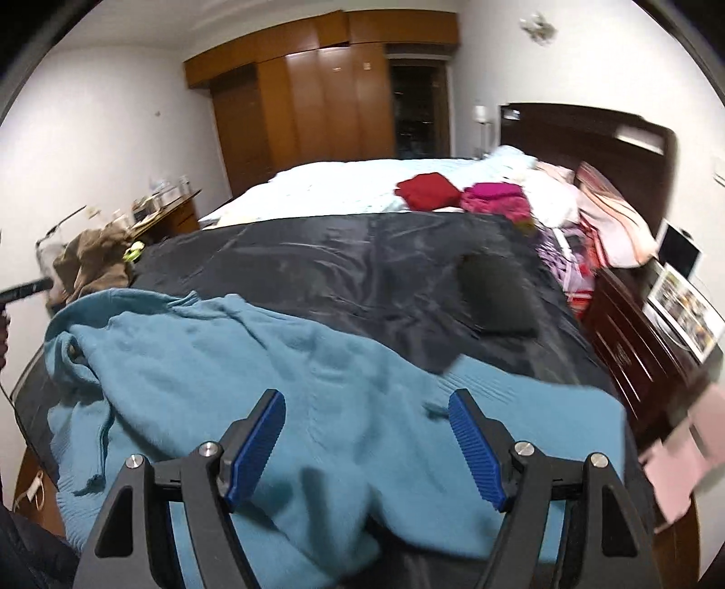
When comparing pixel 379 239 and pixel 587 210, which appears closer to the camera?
pixel 379 239

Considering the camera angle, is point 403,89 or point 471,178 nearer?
point 471,178

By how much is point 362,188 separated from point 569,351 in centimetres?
131.7

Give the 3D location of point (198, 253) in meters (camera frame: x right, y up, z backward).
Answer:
(-0.408, 0.159, -0.583)

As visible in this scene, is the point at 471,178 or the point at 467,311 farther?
the point at 471,178

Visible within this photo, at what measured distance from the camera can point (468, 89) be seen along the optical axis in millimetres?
2253

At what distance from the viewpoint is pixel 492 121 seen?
6.274 feet

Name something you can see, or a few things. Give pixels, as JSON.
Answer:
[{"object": "soft teal knitted sweater", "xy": [260, 355]}]

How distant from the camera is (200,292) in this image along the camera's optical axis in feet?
1.424

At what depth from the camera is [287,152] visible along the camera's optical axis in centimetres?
295.6

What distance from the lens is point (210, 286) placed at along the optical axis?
444 mm

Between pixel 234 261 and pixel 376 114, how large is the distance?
3.209 meters

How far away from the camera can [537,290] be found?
330mm

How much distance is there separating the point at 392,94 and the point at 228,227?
3102 mm

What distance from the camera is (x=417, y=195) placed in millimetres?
1090

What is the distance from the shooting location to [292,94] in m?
2.464

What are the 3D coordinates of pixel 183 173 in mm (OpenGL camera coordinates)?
(-2240, 1781, -2557)

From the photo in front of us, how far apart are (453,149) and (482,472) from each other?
4.211 meters
